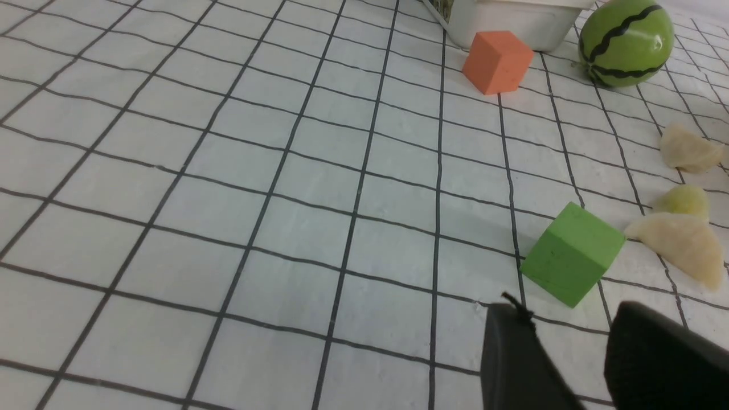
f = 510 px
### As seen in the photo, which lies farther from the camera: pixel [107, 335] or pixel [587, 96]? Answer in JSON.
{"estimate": "pixel [587, 96]"}

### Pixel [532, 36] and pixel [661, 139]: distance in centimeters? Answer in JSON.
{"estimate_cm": 14.4}

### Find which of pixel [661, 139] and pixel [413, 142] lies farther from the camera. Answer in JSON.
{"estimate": "pixel [661, 139]"}

